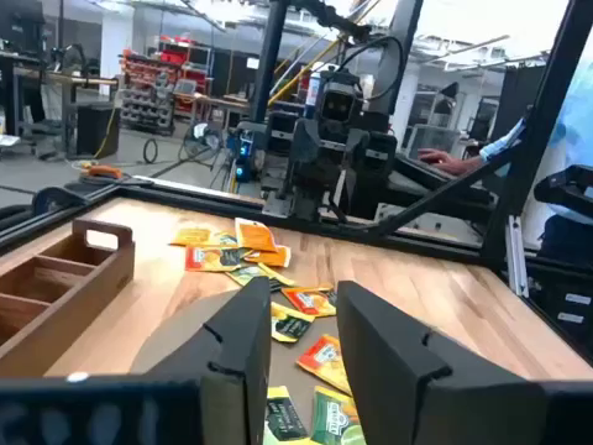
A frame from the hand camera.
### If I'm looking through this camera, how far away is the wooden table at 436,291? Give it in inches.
21.6 in

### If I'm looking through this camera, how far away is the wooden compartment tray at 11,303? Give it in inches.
11.5 in

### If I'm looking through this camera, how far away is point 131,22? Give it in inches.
150.0 in

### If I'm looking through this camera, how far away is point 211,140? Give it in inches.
152.0 in

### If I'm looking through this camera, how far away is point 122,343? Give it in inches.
13.0 in

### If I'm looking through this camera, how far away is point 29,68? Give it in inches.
128.7 in

